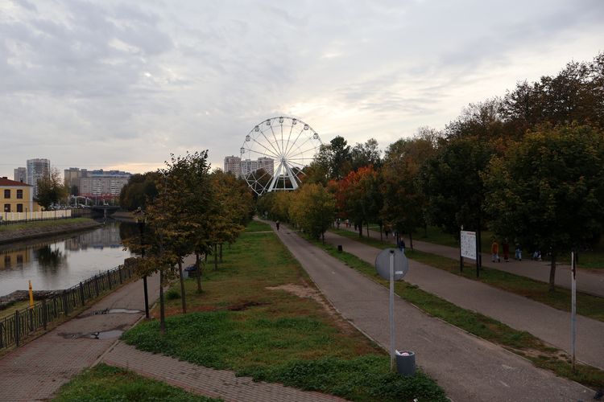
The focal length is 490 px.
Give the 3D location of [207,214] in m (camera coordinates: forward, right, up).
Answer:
(19.16, -3.70, -0.52)

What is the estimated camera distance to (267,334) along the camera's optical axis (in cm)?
1316

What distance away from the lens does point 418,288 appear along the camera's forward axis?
2095 centimetres

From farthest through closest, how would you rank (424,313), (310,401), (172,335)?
(424,313) → (172,335) → (310,401)

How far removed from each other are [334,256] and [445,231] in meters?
9.22

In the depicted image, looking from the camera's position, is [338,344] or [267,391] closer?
[267,391]

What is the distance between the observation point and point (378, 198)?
150 ft

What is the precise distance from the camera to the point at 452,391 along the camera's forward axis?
8.89 metres

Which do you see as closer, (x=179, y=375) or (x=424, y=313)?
(x=179, y=375)

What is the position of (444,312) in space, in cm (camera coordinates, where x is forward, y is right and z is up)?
(1585, 463, -361)

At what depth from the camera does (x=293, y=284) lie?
23.3m

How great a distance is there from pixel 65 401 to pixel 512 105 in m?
38.1

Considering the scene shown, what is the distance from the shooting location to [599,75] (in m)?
32.4

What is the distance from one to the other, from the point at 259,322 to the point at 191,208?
504 centimetres

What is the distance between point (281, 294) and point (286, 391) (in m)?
11.2

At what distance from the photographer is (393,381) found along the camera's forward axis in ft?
29.4

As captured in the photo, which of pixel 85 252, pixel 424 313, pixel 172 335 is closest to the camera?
pixel 172 335

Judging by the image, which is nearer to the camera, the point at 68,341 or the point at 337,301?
the point at 68,341

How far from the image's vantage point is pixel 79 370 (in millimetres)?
11414

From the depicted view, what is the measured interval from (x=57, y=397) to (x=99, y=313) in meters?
9.85

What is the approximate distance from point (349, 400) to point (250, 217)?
223 ft

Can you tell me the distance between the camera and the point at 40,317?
55.2 feet

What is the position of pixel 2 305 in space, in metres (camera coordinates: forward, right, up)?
(22.25, -13.59, -4.74)
